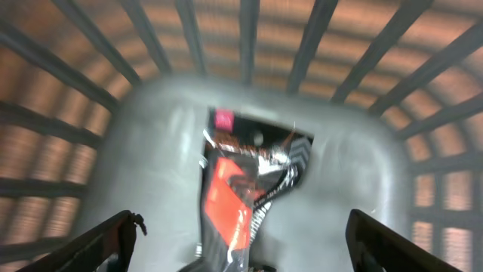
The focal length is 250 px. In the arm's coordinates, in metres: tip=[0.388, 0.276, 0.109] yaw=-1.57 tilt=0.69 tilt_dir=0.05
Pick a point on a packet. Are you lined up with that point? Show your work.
Packet: at (253, 163)
Spot straight below the gripper: (244, 211)
Offset right in the image: about 0.006 m
Offset up in the image: about 0.032 m
Image right, in the arm's axes = (cos(yaw), sin(yaw)) = (cos(-1.57), sin(-1.57)) = (0.001, -1.000)
Image up, in the arm's axes = (-sin(yaw), cos(yaw)) = (1.000, 0.001)
Move = offset right * image right + offset up * image up = 0.006 * (0.001, -1.000) + 0.032 * (1.000, 0.001) = (0.032, -0.006) m
New position = tip + move = (0.388, 0.276) + (0.032, -0.006) = (0.420, 0.270) m
Distance to move = sqrt(0.032^2 + (-0.006)^2) = 0.033 m
Lined up (within 0.02 m)? 0.033 >= 0.02, so no
